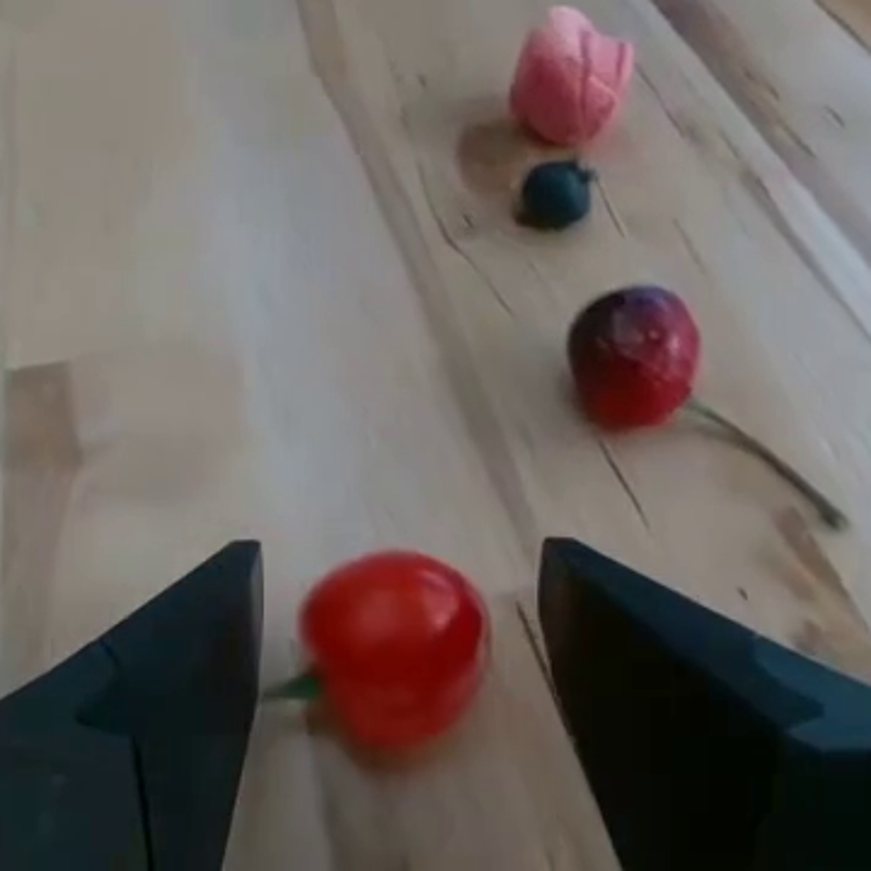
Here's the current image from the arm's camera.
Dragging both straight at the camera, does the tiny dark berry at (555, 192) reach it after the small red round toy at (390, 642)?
yes
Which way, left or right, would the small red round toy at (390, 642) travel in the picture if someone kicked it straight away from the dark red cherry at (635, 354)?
left
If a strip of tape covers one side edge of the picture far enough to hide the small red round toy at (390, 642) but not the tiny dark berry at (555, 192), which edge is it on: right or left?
left
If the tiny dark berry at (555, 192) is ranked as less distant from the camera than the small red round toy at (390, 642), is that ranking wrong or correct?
wrong
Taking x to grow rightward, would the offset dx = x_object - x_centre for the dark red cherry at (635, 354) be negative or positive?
positive
